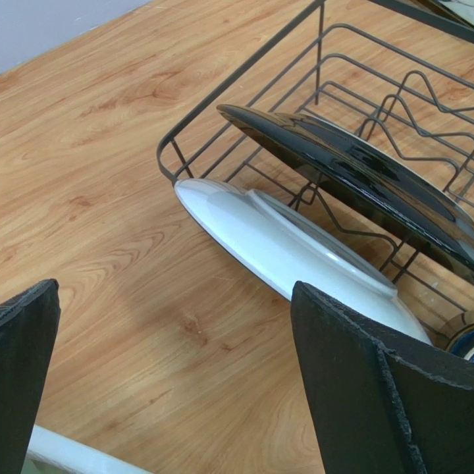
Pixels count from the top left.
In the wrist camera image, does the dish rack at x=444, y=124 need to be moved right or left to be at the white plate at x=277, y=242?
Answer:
left
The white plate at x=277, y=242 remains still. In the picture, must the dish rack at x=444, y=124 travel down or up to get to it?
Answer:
down
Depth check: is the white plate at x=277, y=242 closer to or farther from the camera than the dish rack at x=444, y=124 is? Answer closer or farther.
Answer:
closer
